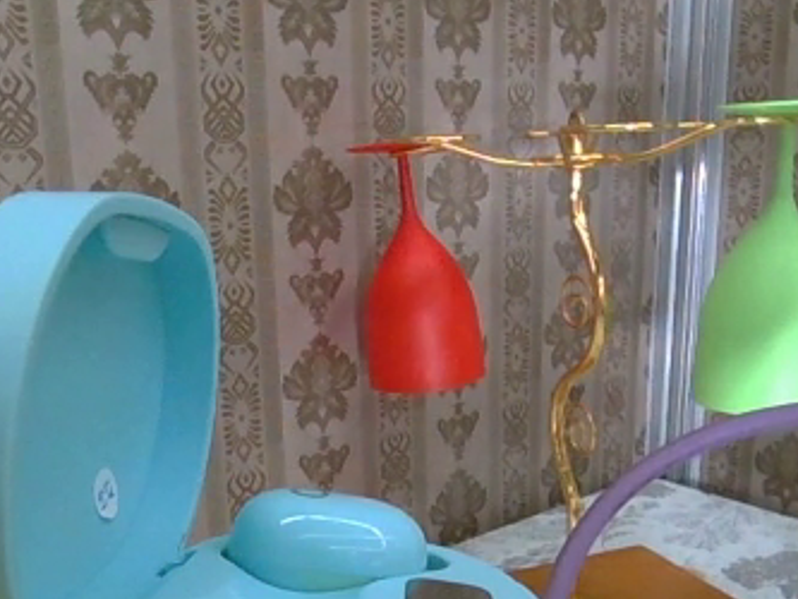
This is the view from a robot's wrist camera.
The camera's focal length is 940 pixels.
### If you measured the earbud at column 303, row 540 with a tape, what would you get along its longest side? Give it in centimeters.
2.0 centimetres

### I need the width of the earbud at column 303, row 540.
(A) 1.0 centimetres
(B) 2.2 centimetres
(A) 1.0 centimetres

